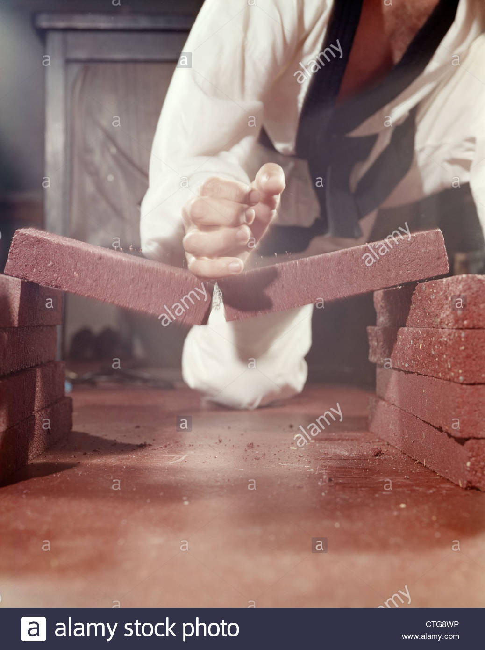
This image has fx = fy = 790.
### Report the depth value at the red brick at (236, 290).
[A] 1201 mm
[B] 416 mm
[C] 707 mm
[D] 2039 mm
C

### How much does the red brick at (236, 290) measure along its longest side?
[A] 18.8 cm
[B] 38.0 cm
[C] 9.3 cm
B

